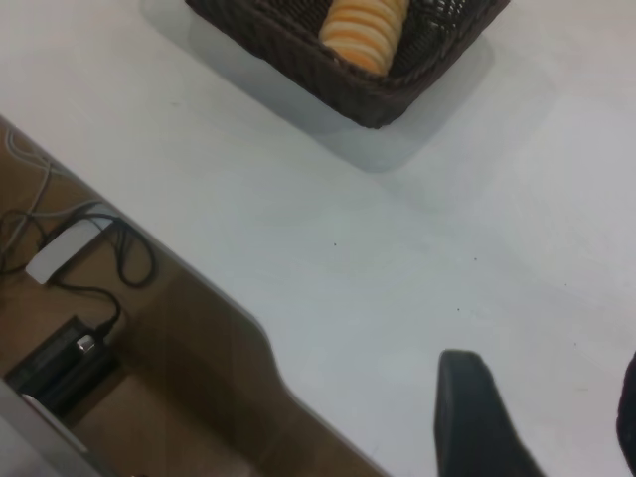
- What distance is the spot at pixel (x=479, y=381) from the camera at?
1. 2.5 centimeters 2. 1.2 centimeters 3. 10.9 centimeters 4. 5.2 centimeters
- 3
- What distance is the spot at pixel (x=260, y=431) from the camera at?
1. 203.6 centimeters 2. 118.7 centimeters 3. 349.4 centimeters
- 2
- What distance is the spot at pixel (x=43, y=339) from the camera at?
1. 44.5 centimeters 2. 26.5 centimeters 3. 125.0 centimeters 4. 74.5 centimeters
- 3
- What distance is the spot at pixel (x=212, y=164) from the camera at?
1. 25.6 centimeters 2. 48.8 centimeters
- 2
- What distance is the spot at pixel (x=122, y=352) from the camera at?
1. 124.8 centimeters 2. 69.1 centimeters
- 1
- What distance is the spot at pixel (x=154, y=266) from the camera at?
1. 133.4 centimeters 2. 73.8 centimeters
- 1
